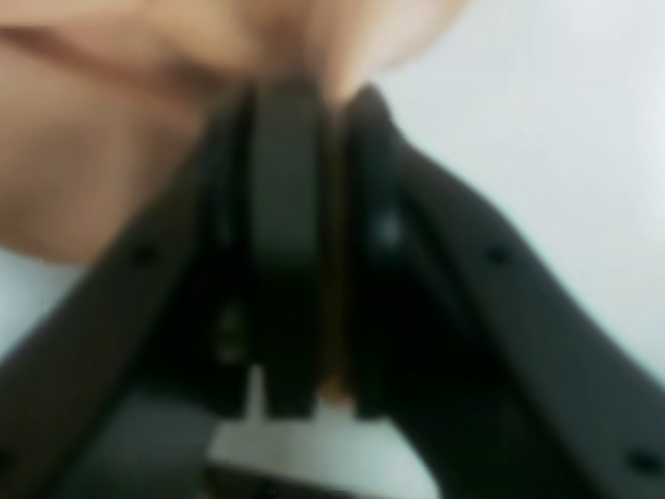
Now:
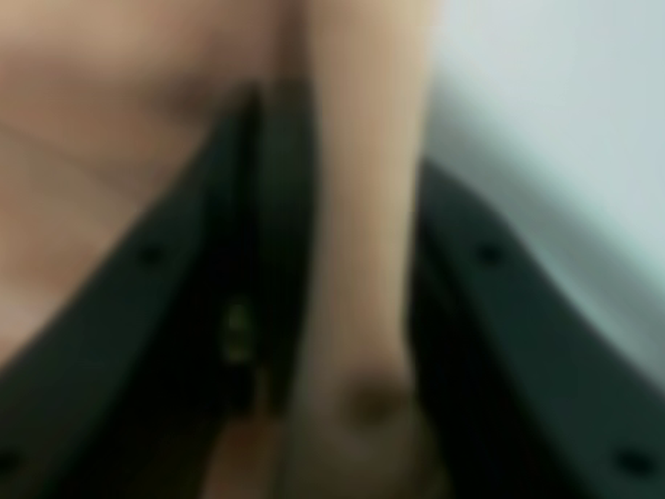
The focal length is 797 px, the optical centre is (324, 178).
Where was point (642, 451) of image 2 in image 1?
on the gripper
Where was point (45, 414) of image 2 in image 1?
on the gripper
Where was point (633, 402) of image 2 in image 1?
on the gripper
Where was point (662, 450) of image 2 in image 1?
on the gripper
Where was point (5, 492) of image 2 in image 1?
on the gripper
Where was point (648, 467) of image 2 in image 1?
on the gripper
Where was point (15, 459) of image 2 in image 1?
on the gripper
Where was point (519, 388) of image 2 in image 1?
on the gripper
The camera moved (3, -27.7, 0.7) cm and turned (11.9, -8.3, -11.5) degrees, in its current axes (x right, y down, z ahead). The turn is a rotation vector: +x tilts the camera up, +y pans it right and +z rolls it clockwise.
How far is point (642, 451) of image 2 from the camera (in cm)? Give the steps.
Same point in image 1: it moves with the camera, so can't triangulate
Depth ~ 5.8 cm
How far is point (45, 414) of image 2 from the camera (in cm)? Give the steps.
Same point in image 1: it moves with the camera, so can't triangulate
Depth ~ 6.3 cm
